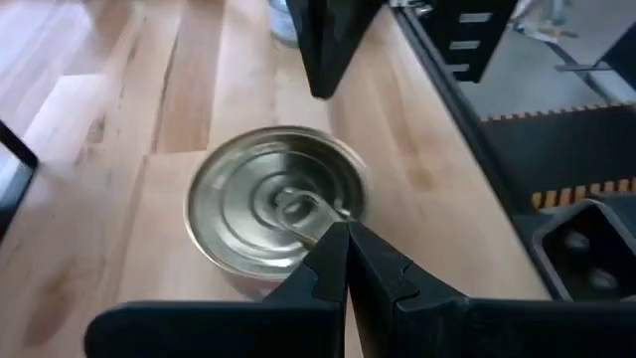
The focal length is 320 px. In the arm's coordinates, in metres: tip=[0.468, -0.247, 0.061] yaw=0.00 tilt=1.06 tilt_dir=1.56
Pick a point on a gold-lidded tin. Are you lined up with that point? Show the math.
Gold-lidded tin: pixel (279, 158)
Where the gripper would land if it went straight down: (338, 305)
Offset right in the image ≈ -0.029 m
Offset up in the image ≈ 0.055 m
Image right, in the arm's axes = (cos(yaw), sin(yaw)) = (cos(0.00), sin(0.00)) = (1.000, 0.000)
Image up, in the arm's axes = (-sin(yaw), cos(yaw)) = (0.000, 1.000)
Move = offset right * image right + offset up * image up = -0.029 * (1.000, 0.000) + 0.055 * (0.000, 1.000) = (-0.029, 0.055) m
Target = tip + move = (0.468, -0.247) + (-0.029, 0.055) = (0.439, -0.192) m
Length of the move = sqrt((-0.029)^2 + 0.055^2) = 0.062 m
Lined up (within 0.02 m)? 0.062 >= 0.02, so no
